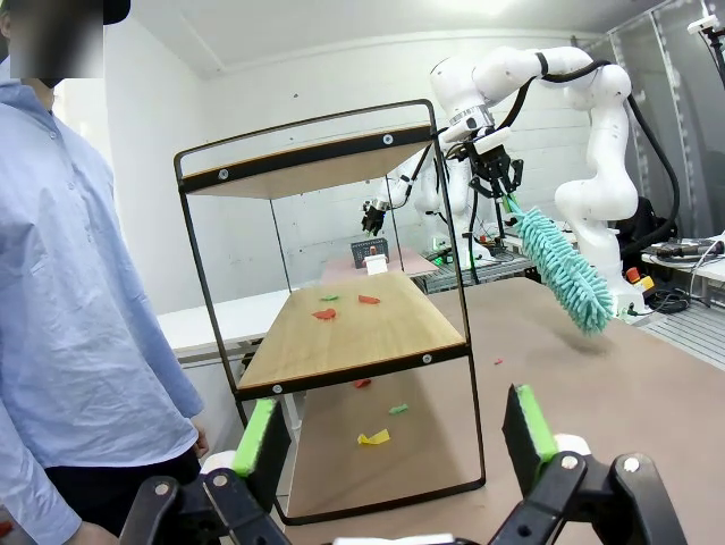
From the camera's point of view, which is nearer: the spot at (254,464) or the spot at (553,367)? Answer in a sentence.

The spot at (254,464) is in front.

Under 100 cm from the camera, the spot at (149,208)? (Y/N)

N

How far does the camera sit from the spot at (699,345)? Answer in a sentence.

The depth is 72.1 cm.

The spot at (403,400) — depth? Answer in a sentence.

Its depth is about 58.0 cm.

